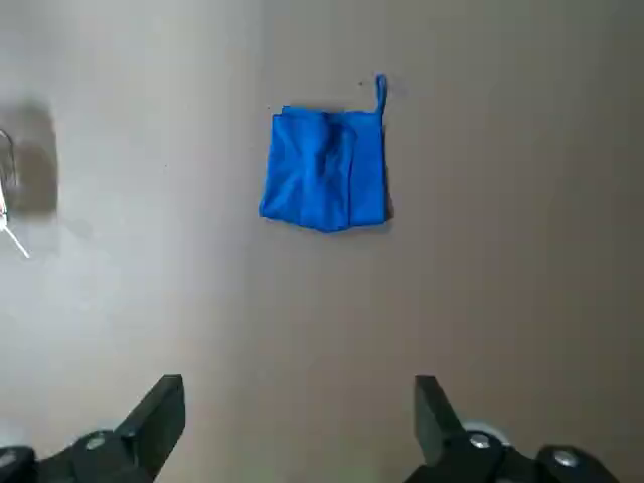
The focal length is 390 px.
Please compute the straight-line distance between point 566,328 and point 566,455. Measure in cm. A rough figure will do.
~55 centimetres
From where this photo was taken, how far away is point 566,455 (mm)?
~90 millimetres
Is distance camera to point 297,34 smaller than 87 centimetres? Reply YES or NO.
YES
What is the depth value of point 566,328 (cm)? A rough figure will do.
~55 centimetres
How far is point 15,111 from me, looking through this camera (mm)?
~500 millimetres
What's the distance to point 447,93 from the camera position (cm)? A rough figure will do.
~49 centimetres
